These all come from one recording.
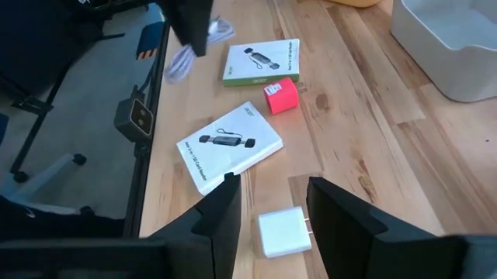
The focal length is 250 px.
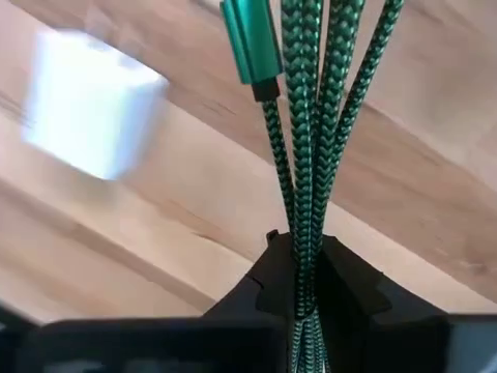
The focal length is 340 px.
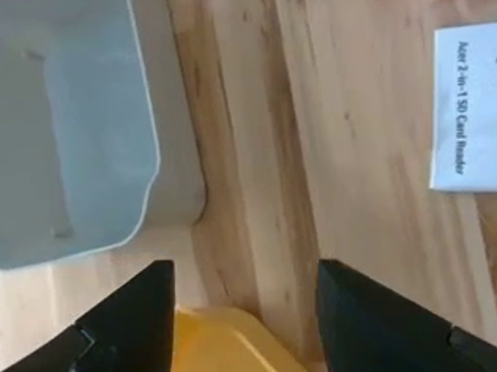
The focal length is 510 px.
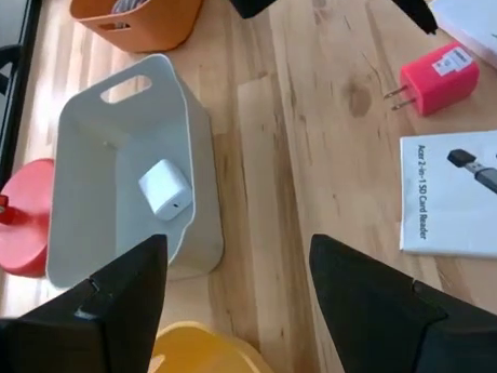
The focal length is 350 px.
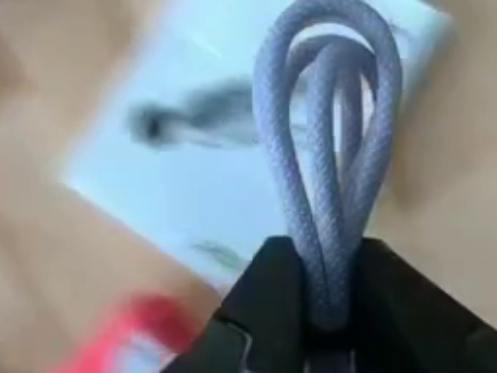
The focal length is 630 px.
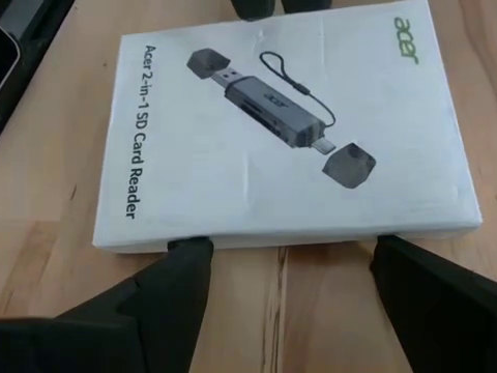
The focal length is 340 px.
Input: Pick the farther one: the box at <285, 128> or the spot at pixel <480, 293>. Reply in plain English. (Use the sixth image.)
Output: The box at <285, 128> is further away.
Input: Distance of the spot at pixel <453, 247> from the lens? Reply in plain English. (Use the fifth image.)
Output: Its depth is about 210 mm.
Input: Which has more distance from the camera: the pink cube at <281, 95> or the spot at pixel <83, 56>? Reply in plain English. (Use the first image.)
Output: Probably the spot at pixel <83, 56>.
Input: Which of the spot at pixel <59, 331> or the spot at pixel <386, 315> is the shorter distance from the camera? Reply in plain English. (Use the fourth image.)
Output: The spot at pixel <59, 331> is nearer.
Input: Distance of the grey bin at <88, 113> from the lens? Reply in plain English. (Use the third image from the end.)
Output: It's 359 mm away.
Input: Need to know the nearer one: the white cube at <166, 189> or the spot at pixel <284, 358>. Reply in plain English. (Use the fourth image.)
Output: The spot at pixel <284, 358> is in front.
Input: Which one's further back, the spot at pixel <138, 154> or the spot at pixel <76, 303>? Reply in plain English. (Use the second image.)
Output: The spot at pixel <76, 303>, I'd say.
